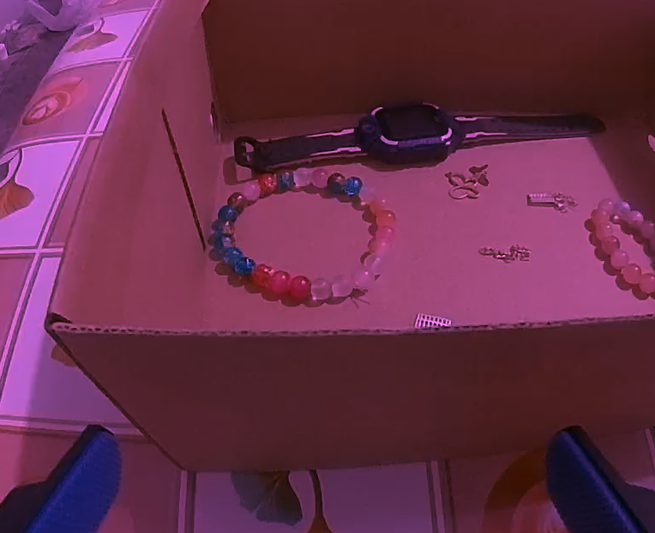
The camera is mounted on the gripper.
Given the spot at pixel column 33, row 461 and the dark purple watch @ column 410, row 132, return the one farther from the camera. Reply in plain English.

The dark purple watch @ column 410, row 132 is the farther one.

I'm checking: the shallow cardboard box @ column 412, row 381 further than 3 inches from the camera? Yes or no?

Yes

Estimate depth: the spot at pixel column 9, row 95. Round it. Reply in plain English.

It's roughly 48 inches from the lens.

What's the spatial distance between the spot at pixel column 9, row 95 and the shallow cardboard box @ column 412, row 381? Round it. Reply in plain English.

I'd say 60 inches.

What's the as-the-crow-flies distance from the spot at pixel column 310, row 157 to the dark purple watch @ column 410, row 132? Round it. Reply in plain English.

Just about 2 inches.

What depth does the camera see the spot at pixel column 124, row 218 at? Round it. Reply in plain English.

It's 6 inches away.

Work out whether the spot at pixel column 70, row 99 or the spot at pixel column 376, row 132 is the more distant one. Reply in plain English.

It's the spot at pixel column 70, row 99.

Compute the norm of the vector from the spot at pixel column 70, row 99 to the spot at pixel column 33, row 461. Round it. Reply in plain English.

Around 11 inches, point to point.

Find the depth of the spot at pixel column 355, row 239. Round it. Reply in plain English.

Depth: 10 inches.

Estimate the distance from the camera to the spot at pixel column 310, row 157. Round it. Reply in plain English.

11 inches or so.

